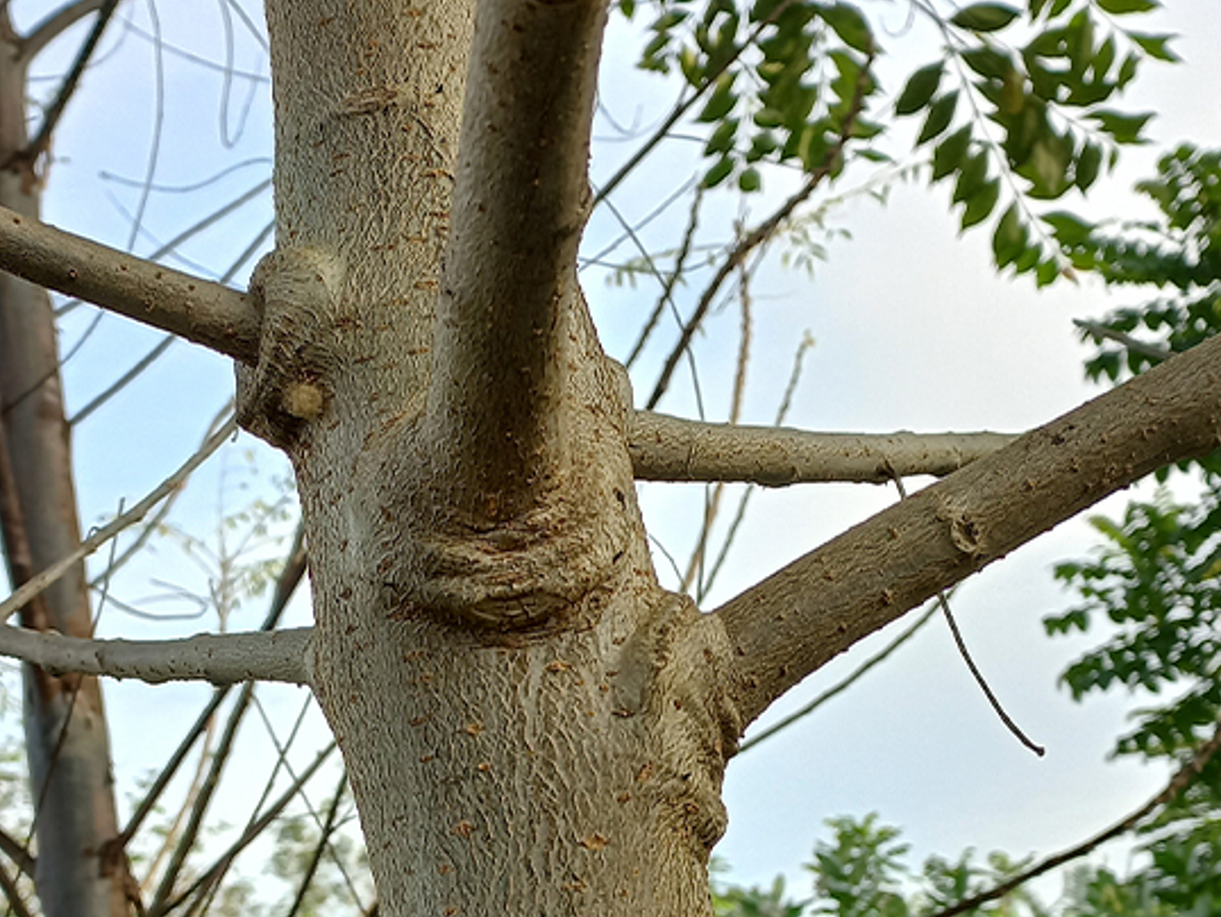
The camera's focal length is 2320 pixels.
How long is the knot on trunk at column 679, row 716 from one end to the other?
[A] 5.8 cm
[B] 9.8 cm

B

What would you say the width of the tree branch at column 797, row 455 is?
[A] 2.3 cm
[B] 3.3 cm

A

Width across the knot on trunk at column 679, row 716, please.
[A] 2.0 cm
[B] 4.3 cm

B

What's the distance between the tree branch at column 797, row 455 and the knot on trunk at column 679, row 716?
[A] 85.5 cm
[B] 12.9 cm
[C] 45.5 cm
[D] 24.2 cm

D

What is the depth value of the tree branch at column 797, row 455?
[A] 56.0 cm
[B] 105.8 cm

B

